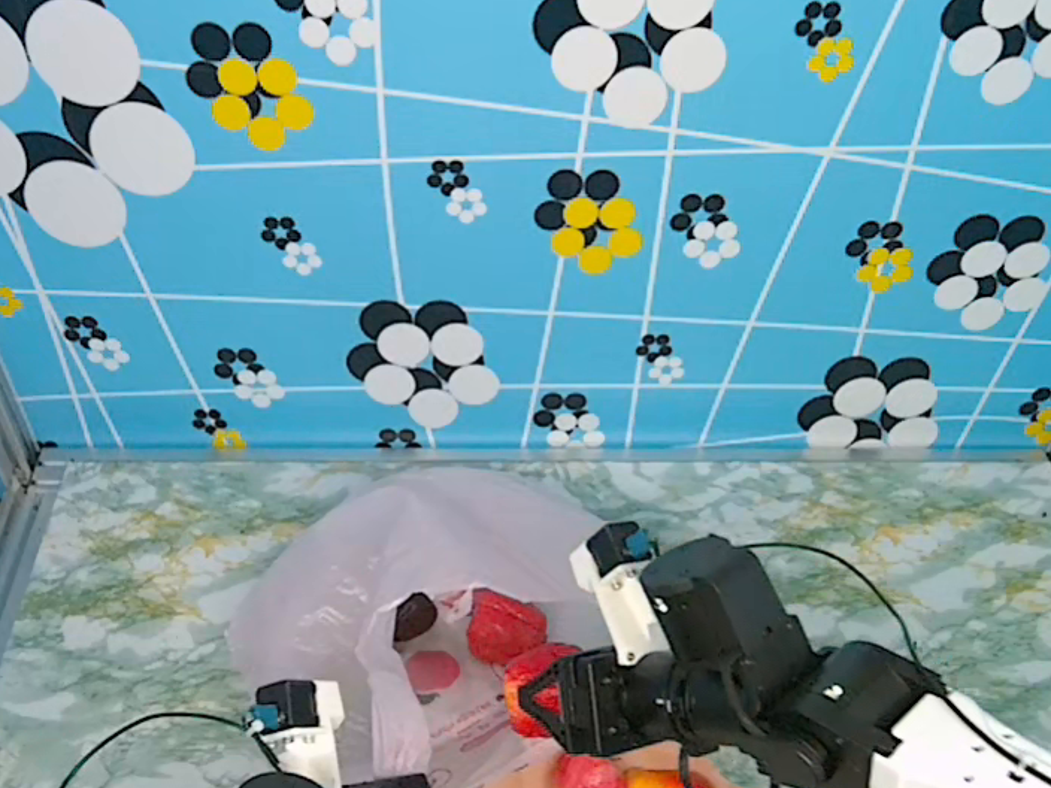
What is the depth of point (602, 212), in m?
1.048
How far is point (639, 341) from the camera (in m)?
1.164
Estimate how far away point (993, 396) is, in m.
1.205
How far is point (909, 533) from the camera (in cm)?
116.1
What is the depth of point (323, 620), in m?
0.930
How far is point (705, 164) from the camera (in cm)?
100.7
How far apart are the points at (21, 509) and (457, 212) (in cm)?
59.1
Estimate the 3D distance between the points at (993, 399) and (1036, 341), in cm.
8.4
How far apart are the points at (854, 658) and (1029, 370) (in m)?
0.744
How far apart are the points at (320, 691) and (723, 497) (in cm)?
64.5
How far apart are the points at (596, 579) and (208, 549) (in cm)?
55.0
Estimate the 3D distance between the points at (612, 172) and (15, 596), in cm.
72.9
